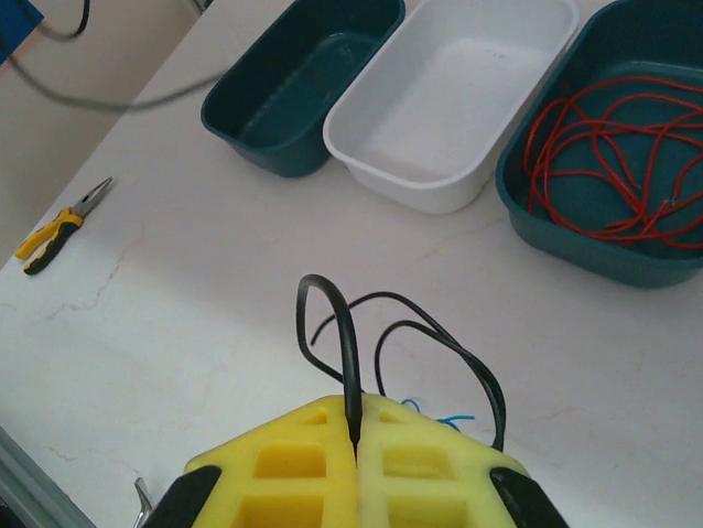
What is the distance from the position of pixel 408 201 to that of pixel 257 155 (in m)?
0.163

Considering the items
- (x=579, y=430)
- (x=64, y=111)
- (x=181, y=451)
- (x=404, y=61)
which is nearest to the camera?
(x=579, y=430)

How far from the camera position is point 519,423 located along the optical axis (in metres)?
0.310

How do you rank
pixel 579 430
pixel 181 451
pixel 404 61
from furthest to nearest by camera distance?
pixel 404 61 > pixel 181 451 > pixel 579 430

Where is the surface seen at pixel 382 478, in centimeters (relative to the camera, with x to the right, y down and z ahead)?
(0.4, 3.1, 6.1)

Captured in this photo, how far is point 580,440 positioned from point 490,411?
0.197 feet

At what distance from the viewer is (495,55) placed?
46.7cm

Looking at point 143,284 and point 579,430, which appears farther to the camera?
point 143,284

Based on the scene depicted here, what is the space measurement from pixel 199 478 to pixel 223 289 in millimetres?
403

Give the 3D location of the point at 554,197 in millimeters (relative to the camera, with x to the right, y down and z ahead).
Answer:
(176, -57, 374)

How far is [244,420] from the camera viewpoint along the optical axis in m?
0.377

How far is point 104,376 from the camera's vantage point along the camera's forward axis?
448 millimetres

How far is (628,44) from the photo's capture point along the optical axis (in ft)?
1.292

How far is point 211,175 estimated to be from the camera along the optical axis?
533 mm

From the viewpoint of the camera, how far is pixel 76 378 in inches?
18.02

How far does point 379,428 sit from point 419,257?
32.5 cm

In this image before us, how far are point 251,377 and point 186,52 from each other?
0.554 metres

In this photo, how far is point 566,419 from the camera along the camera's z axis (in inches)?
11.86

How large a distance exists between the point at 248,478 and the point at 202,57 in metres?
0.724

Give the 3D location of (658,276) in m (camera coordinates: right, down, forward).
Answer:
(0.207, 0.008, 0.290)

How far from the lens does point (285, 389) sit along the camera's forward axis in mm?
378

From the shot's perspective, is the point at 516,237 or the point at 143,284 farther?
the point at 143,284

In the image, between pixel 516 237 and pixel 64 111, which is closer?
pixel 516 237
